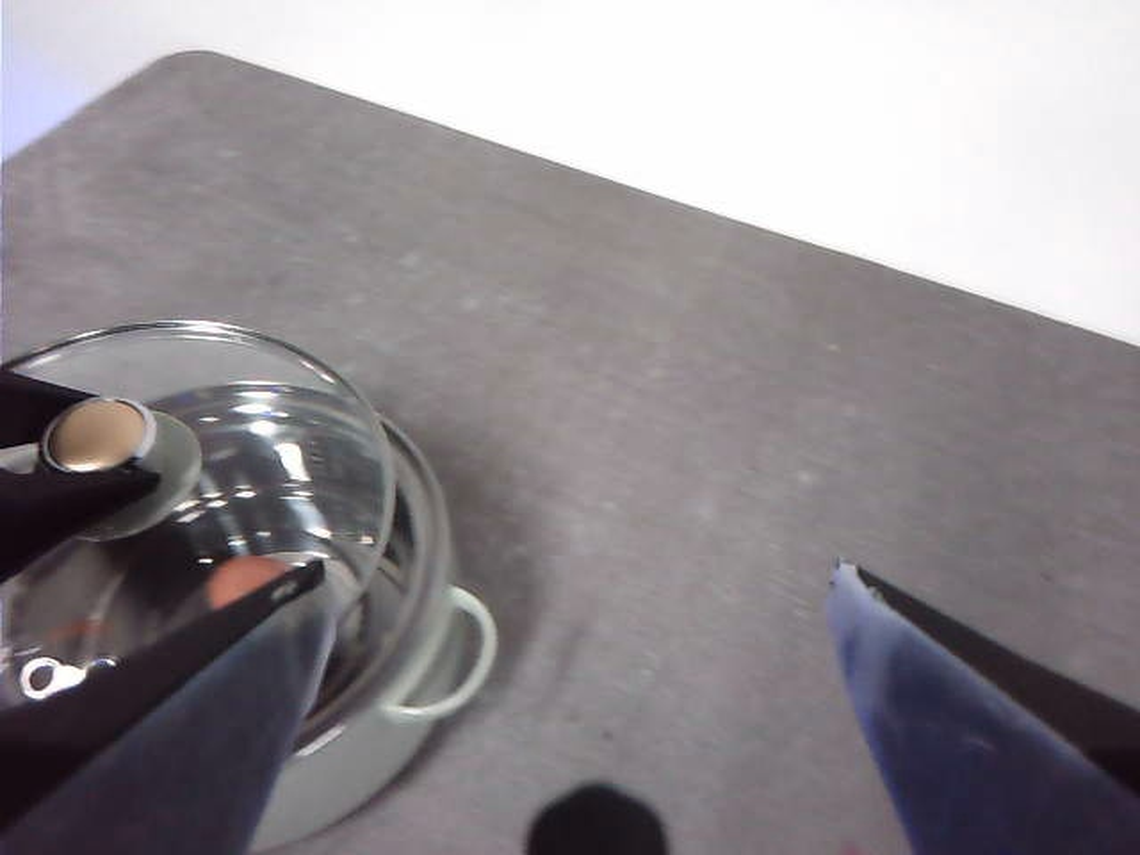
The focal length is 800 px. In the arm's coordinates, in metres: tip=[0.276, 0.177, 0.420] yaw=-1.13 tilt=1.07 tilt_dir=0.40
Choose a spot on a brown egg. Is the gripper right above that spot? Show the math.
Brown egg: at (243, 574)
Where the gripper would land: below the image
Offset right in the image ~ -0.165 m
Offset up in the image ~ 0.163 m
Image right, in the arm's axes = (cos(yaw), sin(yaw)) = (cos(-1.13), sin(-1.13)) = (0.427, -0.904)
Image up, in the arm's axes = (-sin(yaw), cos(yaw)) = (0.904, 0.427)
Move = offset right * image right + offset up * image up = -0.165 * (0.427, -0.904) + 0.163 * (0.904, 0.427) = (0.077, 0.219) m
New position = tip + move = (0.276, 0.177) + (0.077, 0.219) = (0.353, 0.396) m
Length of the move = sqrt(0.077**2 + 0.219**2) = 0.232 m
Lined up (within 0.02 m)? 0.232 >= 0.02, so no
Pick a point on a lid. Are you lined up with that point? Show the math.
Lid: at (271, 453)
Where the gripper would land: below the image
Offset right in the image ~ -0.161 m
Offset up in the image ~ 0.231 m
Image right, in the arm's axes = (cos(yaw), sin(yaw)) = (cos(-1.13), sin(-1.13)) = (0.427, -0.904)
Image up, in the arm's axes = (-sin(yaw), cos(yaw)) = (0.904, 0.427)
Move = offset right * image right + offset up * image up = -0.161 * (0.427, -0.904) + 0.231 * (0.904, 0.427) = (0.140, 0.244) m
New position = tip + move = (0.276, 0.177) + (0.140, 0.244) = (0.416, 0.421) m
Length of the move = sqrt(0.140**2 + 0.244**2) = 0.281 m
Lined up (within 0.02 m)? 0.281 >= 0.02, so no
